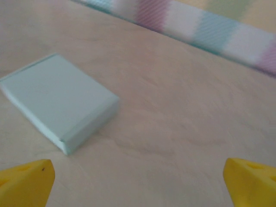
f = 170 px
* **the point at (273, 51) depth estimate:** 405 mm
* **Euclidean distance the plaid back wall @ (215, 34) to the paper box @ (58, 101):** 412 mm
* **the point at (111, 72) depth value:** 351 mm
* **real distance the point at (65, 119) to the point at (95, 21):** 348 mm
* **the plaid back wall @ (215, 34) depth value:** 436 mm
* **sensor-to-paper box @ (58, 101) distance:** 242 mm
